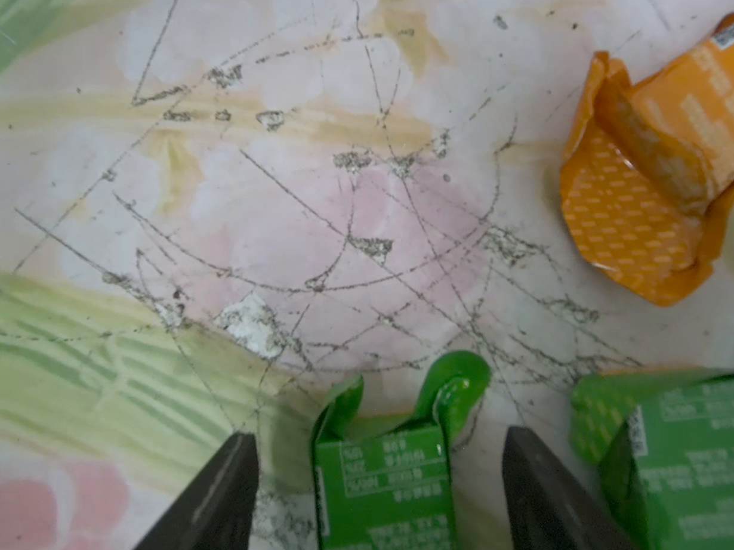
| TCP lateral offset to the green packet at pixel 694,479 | right: 7 centimetres |
